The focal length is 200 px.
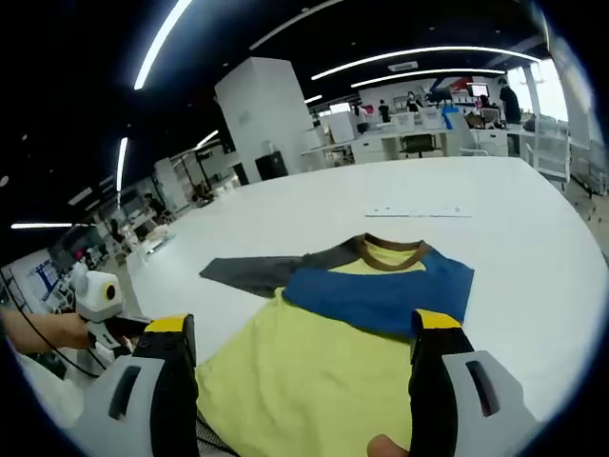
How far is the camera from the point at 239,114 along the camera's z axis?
286.8 centimetres

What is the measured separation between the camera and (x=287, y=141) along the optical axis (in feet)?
9.626

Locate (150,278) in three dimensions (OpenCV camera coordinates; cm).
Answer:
(-61.4, 20.5, 63.2)

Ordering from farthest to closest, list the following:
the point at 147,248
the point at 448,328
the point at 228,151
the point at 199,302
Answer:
the point at 228,151
the point at 147,248
the point at 199,302
the point at 448,328

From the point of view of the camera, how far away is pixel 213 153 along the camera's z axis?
550.4 centimetres

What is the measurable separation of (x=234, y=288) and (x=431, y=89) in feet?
21.893

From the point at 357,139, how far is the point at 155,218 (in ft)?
16.827

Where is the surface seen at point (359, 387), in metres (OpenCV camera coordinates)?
(0.066, 0.183, 0.169)

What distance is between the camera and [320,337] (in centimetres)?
25.4

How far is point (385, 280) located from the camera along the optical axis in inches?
11.99

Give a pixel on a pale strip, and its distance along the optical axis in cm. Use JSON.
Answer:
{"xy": [418, 210], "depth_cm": 46.0}

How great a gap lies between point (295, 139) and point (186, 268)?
114.72 inches

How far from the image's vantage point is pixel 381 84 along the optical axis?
4.796 metres

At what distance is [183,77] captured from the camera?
7.028ft

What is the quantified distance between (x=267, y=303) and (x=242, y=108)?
334.1 cm

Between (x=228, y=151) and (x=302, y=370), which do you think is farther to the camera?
(x=228, y=151)

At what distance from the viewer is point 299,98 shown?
121.02 inches

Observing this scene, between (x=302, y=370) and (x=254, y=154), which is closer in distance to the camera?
(x=302, y=370)
